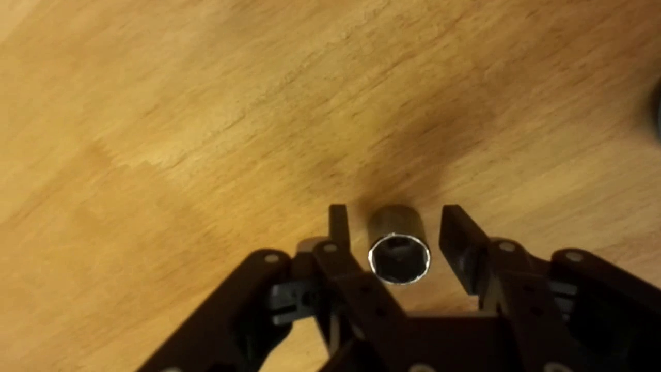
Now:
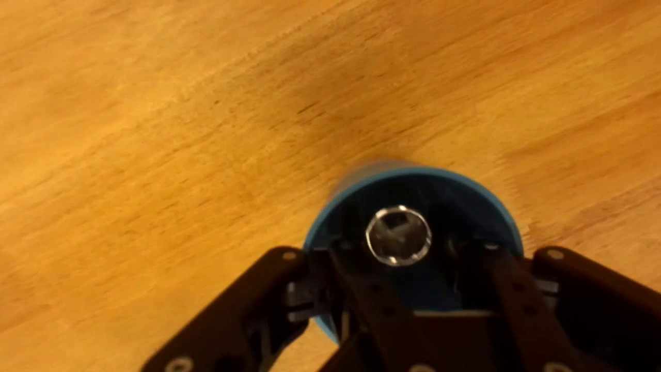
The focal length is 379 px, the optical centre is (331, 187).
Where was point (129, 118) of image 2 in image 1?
[333, 27]
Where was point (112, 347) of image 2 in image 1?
hidden
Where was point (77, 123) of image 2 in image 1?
[268, 44]
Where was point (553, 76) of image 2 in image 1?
out of view
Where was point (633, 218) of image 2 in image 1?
out of view
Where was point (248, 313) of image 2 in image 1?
on the gripper
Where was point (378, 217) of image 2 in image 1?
moved
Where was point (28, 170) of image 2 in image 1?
[213, 112]
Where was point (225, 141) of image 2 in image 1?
[461, 42]
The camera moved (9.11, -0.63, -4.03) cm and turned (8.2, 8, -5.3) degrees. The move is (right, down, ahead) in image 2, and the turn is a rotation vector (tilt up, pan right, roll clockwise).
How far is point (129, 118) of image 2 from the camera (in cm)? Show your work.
In image 1: (333, 27)
Lens distortion: small
With the camera's turn undone = (333, 27) rotated by (-8.2, -8, 5.3) degrees = (293, 85)
Disparity in x = 293 - 129 = 164 px
Pixels from centre = 293 - 331 = -38 px
Depth = (focal length × move right - pixels from centre × move ahead) / disparity = (379 × 9.11 - (-38) × (-4.03)) / 164 = (3452.69 - 153.14) / 164 = 3299.55 / 164 = 20.1 cm
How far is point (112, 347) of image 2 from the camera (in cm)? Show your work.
In image 1: hidden, so can't triangulate
Estimated depth ≈ 23.7 cm
